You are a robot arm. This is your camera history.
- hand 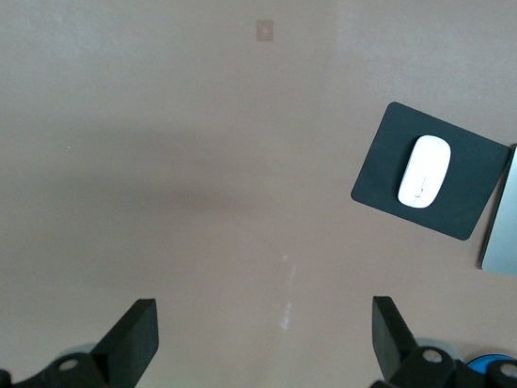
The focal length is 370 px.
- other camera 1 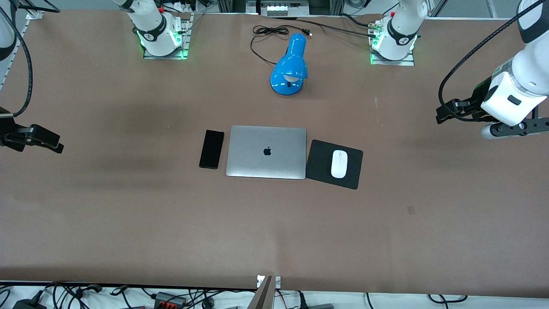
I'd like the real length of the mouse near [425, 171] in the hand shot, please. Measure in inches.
4 inches
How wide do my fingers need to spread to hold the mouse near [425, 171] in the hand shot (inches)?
2 inches
